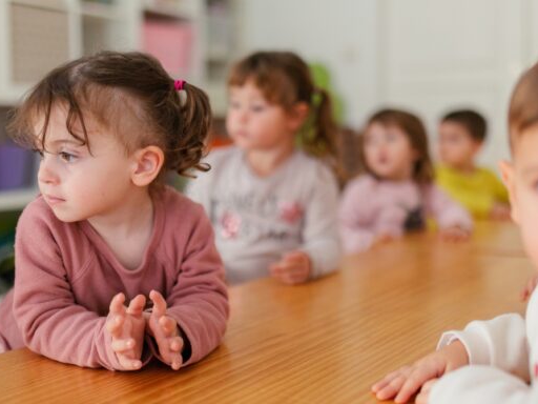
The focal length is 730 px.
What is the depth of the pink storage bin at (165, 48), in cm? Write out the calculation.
Opposite edges: (173, 19), (173, 75)
True size ~ 26.2 cm
Size in pixels = 75 - 19 = 56 px
Distance = focal length * true size / size in pixels = 730 * 26.2 / 56 = 341.5 cm
